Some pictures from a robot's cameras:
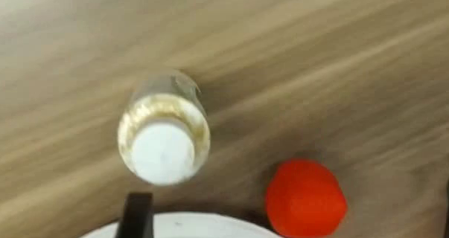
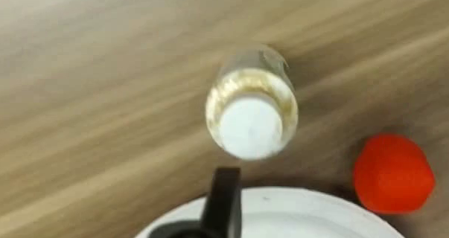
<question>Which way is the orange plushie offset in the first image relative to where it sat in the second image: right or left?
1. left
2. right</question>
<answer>1.</answer>
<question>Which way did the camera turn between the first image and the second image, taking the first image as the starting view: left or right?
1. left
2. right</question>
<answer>1.</answer>
